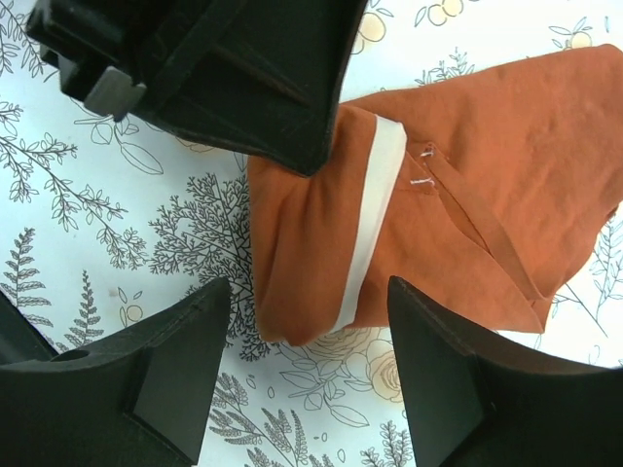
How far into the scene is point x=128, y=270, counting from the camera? 16.7 cm.
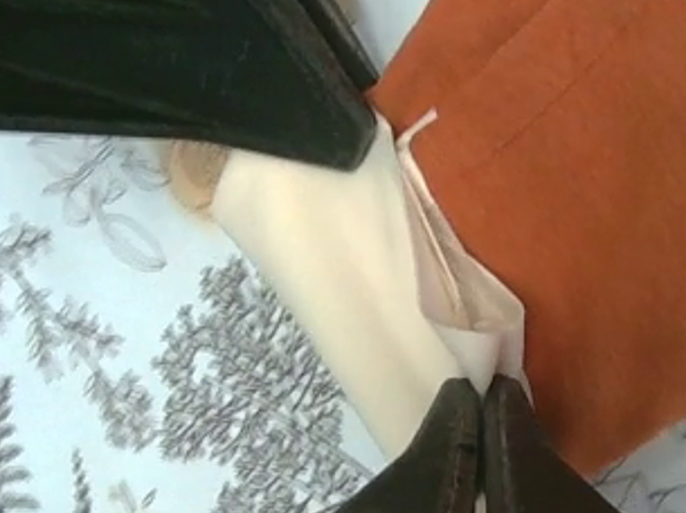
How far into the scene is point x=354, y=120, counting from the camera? 15.5 cm.
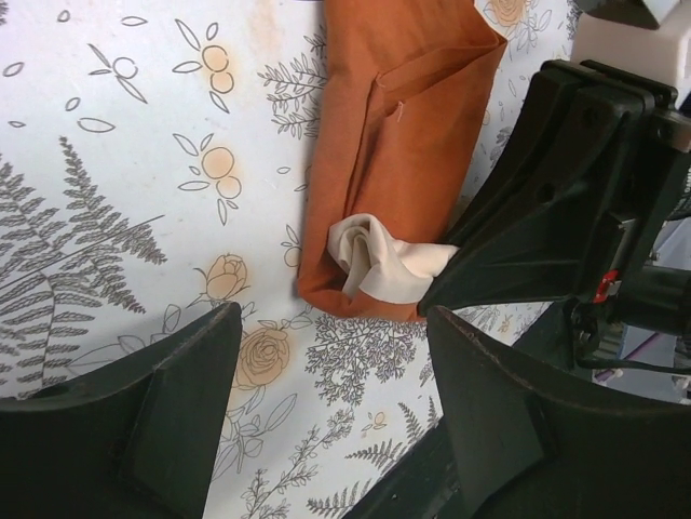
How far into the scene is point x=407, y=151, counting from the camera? 20.1 cm.
